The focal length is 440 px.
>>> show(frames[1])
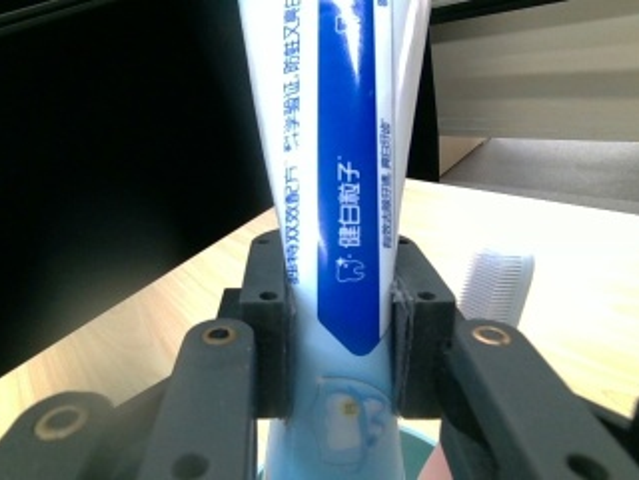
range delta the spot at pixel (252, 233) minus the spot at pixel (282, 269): 43.3 centimetres.
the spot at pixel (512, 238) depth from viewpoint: 37.7 centimetres.
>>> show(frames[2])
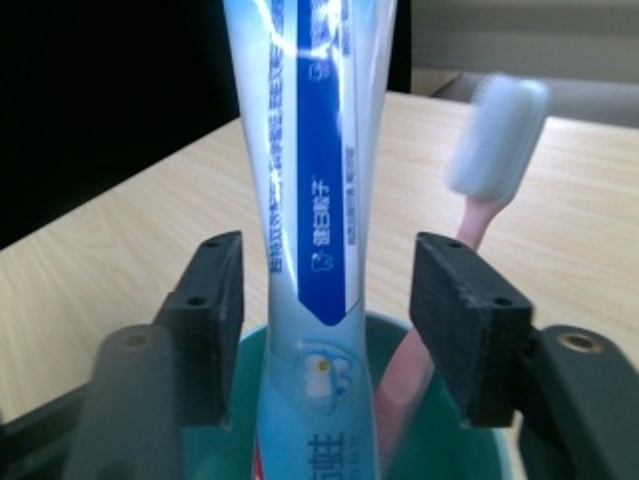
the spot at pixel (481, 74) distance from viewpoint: 146.2 centimetres.
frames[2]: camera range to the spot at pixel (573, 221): 28.8 centimetres.
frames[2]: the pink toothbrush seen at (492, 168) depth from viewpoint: 10.0 centimetres.
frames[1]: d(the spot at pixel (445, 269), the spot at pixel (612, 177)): 124.2 centimetres.
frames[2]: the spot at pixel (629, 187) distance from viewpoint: 30.2 centimetres.
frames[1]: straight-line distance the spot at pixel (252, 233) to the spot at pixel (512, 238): 28.2 centimetres.
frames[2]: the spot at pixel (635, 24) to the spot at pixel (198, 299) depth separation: 102.0 centimetres.
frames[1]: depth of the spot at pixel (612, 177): 133.1 centimetres.
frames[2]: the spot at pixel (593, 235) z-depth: 27.5 centimetres.
